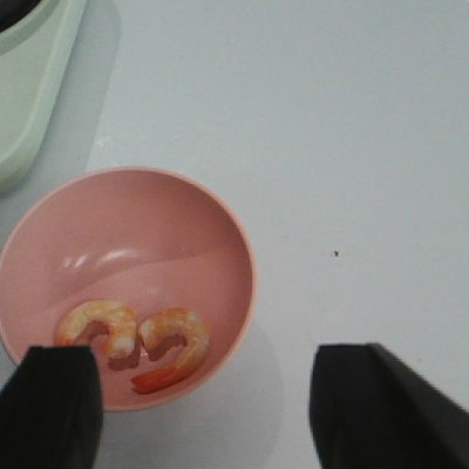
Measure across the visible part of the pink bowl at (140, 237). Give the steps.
True span ~ 13.2 cm
Edge pixels: (17, 225), (238, 341)
Apparent span = sqrt((238 - 17)**2 + (341 - 225)**2) = 250 px
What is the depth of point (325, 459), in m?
0.106
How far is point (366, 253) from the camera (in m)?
0.369
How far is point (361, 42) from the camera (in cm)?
45.1
